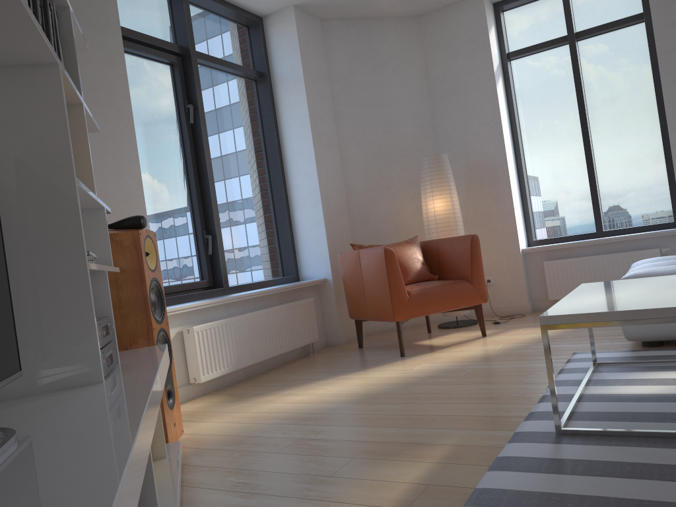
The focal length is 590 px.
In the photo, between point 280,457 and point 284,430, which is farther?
point 284,430

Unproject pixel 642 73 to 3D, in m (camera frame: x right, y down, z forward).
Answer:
(2.71, -1.60, 5.21)

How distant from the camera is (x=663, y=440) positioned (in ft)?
6.32

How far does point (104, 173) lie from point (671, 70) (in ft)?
14.3

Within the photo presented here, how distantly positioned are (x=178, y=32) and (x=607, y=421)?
393 centimetres

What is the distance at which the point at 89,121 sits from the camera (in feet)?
7.56

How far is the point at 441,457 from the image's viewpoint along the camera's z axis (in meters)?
2.10

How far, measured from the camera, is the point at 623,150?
17.5 ft

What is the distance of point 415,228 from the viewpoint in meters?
5.64

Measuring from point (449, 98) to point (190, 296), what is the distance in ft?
10.4

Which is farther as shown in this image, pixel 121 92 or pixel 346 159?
pixel 346 159

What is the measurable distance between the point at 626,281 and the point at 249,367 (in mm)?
2545

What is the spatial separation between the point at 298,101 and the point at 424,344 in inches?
92.8

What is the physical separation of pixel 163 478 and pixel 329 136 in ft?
12.6

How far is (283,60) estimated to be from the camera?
5192 mm

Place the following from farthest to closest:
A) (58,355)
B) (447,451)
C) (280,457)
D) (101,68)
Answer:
1. (101,68)
2. (280,457)
3. (447,451)
4. (58,355)

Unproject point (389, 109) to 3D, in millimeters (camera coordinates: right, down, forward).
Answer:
(498, -1385, 5623)

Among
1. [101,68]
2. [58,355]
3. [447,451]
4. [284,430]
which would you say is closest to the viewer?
[58,355]

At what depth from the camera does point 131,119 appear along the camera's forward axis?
3.40 meters

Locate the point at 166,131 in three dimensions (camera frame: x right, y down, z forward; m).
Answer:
(-1.25, -0.89, 4.26)

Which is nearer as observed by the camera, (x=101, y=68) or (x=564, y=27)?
(x=101, y=68)

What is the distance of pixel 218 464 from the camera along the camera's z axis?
2372 mm

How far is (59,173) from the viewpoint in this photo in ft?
5.53
